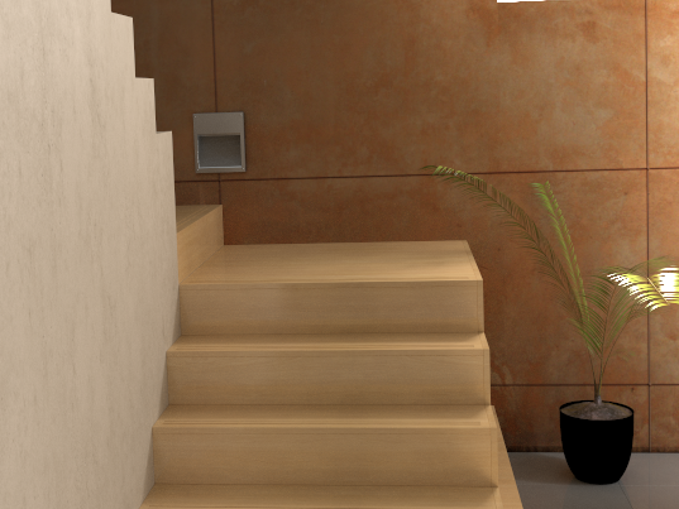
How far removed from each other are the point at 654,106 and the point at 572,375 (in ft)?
3.89

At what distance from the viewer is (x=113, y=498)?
3015mm

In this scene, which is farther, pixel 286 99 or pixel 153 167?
pixel 286 99

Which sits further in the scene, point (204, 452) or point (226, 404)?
point (226, 404)

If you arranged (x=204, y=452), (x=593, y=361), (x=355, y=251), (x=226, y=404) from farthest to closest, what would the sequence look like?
(x=593, y=361) > (x=355, y=251) > (x=226, y=404) > (x=204, y=452)

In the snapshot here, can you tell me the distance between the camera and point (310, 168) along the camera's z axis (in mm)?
4836

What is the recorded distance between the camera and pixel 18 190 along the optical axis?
229 centimetres

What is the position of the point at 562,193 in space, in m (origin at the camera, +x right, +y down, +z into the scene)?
(0.93, -0.26, 4.79)

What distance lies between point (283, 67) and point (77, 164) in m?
2.18

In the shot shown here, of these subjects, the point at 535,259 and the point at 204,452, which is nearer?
the point at 204,452

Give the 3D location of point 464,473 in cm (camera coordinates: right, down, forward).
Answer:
(37, 65, 344)

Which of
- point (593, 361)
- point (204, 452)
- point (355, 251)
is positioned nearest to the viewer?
point (204, 452)

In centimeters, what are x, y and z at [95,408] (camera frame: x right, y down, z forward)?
(-62, 39, 285)

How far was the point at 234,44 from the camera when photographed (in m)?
4.78

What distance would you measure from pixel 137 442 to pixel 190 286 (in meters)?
0.77

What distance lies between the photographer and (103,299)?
2934 mm

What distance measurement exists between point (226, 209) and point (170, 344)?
4.03 feet

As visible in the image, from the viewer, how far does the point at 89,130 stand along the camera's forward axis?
282 cm

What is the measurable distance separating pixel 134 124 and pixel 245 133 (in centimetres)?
155

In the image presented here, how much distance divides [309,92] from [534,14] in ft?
3.26

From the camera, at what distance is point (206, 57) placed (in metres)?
4.79

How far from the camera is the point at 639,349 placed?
4.87 metres

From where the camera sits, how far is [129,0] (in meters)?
4.77
